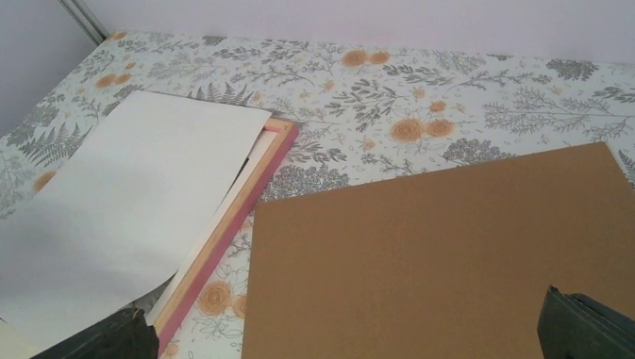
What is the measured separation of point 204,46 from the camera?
2.551 feet

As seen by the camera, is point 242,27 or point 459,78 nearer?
point 459,78

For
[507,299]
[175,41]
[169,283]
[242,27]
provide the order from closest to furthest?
1. [507,299]
2. [169,283]
3. [242,27]
4. [175,41]

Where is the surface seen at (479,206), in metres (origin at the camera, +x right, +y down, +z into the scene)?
(0.172, 0.029, 0.419)

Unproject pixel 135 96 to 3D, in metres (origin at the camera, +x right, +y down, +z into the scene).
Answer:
(-0.321, -0.147, 0.736)

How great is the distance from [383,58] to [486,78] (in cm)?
15.7

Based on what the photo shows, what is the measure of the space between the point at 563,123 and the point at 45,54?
96.2cm

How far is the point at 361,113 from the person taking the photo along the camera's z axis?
1.821 ft

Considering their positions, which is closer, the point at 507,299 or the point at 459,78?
the point at 507,299

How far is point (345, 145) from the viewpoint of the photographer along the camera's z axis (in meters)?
0.528

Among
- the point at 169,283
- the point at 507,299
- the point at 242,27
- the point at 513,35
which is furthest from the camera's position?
the point at 242,27

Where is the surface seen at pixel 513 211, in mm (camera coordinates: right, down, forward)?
(202, 33, 405)

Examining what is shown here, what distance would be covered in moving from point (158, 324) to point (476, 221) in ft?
1.163

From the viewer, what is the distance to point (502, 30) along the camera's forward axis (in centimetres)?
52.1

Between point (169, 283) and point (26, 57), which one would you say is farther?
point (26, 57)

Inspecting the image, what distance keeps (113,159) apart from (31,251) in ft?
0.549

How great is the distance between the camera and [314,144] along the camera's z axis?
1.791 feet

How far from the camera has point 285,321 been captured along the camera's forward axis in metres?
0.406

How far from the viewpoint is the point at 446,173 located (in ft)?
1.497

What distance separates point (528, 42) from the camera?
517 millimetres

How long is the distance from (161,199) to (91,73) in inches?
17.20

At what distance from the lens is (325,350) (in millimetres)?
377

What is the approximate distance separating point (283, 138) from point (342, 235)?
0.559 ft
